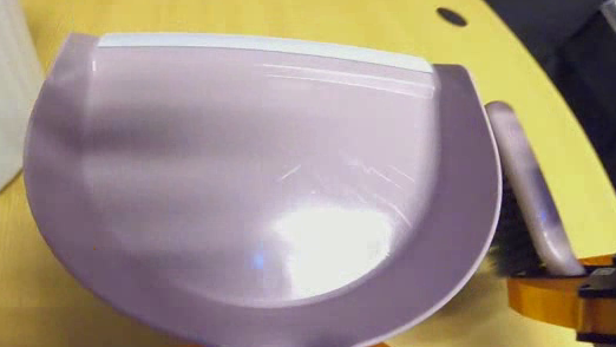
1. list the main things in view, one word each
dustpan, brush, gripper, table
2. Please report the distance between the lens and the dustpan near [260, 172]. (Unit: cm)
16.0
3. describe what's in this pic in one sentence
A pale purple dustpan sits over a light wood-look table, with a matching dark-bristled brush at the right next to orange and black gripper parts.
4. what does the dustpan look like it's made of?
Glossy plastic
